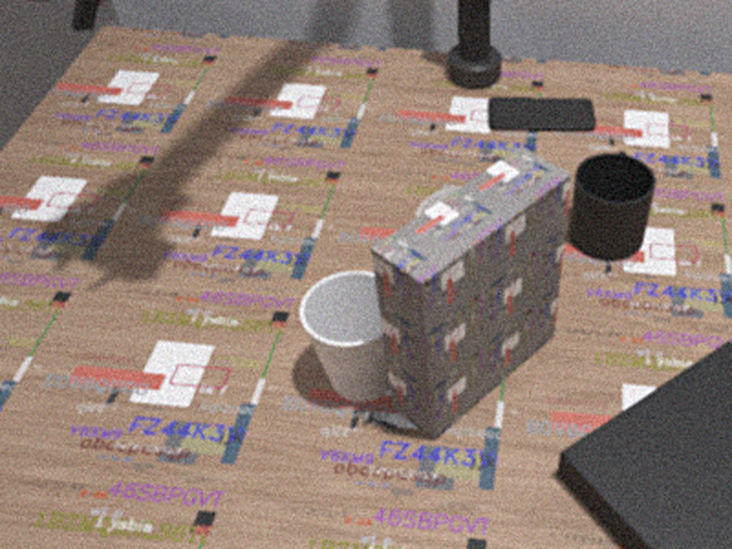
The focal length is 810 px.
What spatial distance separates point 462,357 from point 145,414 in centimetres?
31.4

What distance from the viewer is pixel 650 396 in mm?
712

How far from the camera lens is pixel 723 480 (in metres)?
0.642

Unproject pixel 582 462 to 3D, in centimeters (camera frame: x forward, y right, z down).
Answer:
(67.2, 18.5, 16.1)

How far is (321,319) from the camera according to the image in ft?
2.569

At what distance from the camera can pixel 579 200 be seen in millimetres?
867

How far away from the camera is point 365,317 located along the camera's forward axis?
0.805 metres

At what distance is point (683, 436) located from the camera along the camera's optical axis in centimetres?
67.7

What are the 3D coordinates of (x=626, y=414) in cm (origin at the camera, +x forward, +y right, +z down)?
(70.1, 23.3, 12.6)

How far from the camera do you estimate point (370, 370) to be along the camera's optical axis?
29.51 inches

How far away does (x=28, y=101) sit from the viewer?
1.178m

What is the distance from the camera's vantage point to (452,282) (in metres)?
0.631

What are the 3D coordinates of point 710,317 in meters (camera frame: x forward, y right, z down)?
(0.819, 0.364, 0.044)

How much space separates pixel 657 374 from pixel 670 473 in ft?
0.471
